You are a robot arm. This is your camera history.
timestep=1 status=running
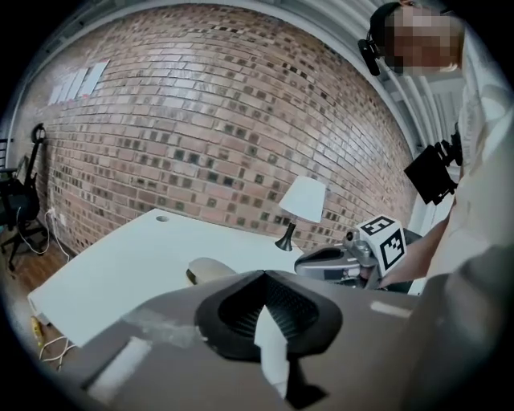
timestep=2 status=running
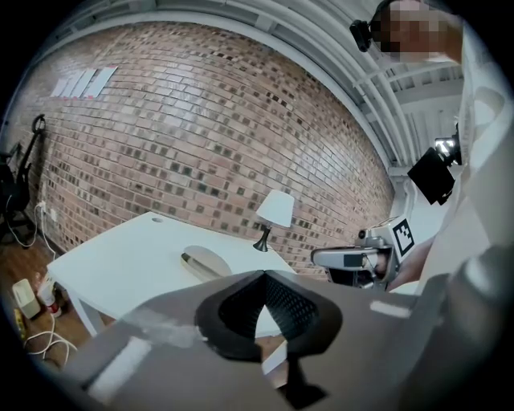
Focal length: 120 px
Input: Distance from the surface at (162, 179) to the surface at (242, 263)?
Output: 23.7 inches
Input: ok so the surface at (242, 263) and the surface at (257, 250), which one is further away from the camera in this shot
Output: the surface at (257, 250)
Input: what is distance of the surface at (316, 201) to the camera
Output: 36.5 inches
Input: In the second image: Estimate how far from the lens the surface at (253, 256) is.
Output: 23.2 inches
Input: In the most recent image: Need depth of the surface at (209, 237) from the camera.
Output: 23.1 inches
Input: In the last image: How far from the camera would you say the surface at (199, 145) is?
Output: 23.2 inches
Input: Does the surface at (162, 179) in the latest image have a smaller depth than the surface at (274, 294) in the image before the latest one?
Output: nope
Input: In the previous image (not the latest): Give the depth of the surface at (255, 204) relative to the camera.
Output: 24.2 inches
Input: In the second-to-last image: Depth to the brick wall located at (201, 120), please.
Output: 17.8 inches
